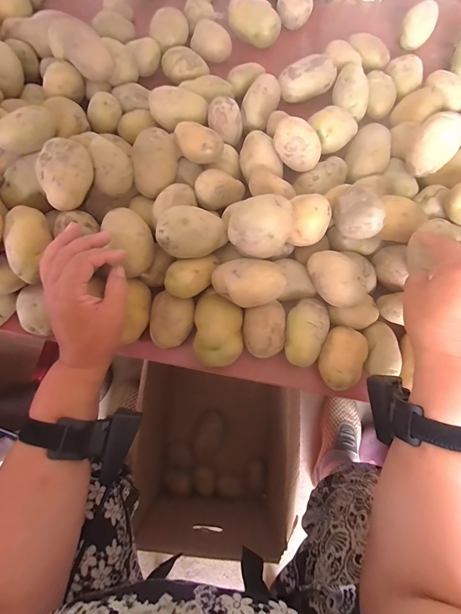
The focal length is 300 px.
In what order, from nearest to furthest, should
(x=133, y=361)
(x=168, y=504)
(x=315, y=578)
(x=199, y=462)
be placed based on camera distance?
(x=315, y=578)
(x=168, y=504)
(x=199, y=462)
(x=133, y=361)

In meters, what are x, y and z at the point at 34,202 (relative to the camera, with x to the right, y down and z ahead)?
(-0.242, -0.130, 0.376)

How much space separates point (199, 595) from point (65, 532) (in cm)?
13.4

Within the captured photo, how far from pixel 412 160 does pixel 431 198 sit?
6.0 cm

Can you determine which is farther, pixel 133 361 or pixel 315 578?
pixel 133 361

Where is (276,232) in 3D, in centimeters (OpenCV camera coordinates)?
(5.1, -8.3, 33.9)

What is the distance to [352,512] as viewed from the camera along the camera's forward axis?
359 mm

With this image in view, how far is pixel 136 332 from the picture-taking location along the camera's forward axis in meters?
0.392

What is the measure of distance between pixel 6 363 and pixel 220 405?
0.472 meters

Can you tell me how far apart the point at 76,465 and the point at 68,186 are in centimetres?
29.5

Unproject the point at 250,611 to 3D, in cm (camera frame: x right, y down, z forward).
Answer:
(1.5, 23.2, 23.1)

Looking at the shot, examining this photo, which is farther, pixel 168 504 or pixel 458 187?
pixel 168 504

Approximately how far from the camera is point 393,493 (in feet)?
0.922

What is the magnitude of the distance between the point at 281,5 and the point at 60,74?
37.9 cm

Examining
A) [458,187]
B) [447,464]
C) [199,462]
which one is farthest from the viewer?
[199,462]

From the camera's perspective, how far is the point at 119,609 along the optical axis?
22.8 centimetres

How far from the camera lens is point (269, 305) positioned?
38.3 cm

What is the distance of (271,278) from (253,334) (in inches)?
2.91

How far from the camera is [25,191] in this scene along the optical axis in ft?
1.250

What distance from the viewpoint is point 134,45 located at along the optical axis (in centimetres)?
46.7

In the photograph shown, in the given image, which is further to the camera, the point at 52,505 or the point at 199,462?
the point at 199,462

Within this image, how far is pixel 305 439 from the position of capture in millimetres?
769

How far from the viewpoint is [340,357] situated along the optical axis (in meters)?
0.369
